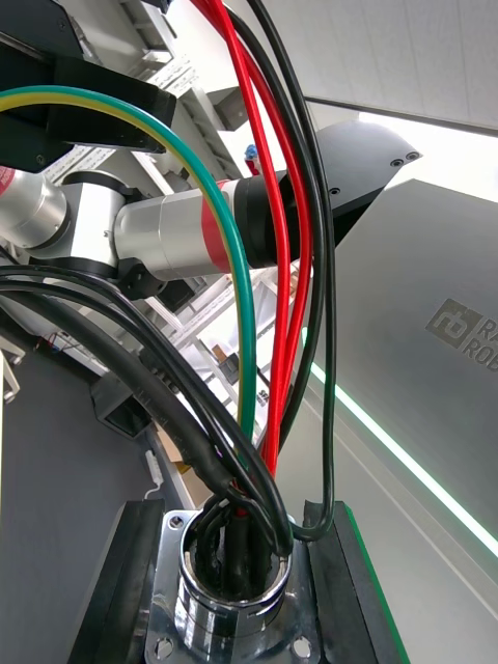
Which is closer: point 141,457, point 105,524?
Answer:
point 105,524
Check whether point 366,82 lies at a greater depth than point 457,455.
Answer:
yes
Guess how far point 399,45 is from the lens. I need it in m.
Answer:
1.87
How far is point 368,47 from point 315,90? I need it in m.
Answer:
0.86
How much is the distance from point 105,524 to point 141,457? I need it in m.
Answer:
0.97
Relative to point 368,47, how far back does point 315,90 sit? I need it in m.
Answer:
0.81
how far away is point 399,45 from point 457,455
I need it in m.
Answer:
2.30
